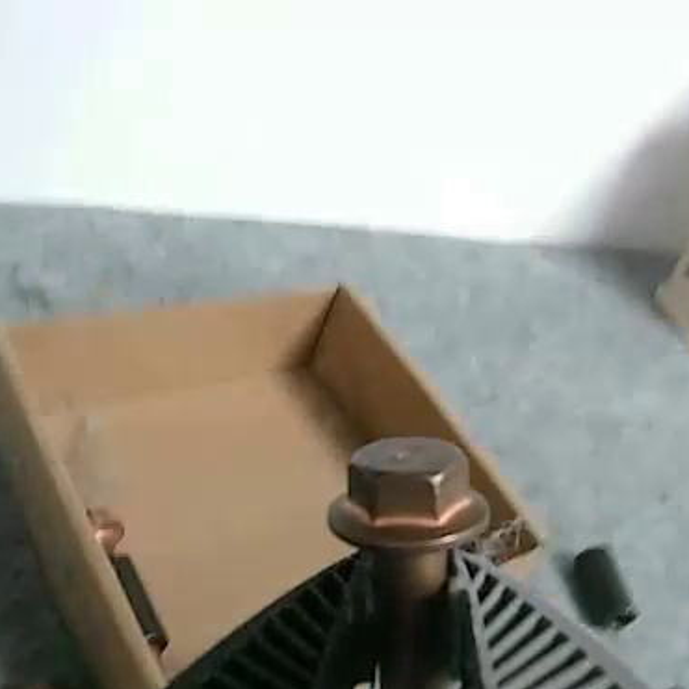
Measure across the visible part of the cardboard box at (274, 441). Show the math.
Real size ≈ 15.9 cm
Edge pixels: (32, 530), (426, 386)
Size in pixels = √((426 - 32)² + (530 - 386)²) = 419 px
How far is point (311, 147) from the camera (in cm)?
47.1
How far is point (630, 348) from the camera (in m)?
0.553
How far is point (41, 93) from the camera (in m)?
0.389
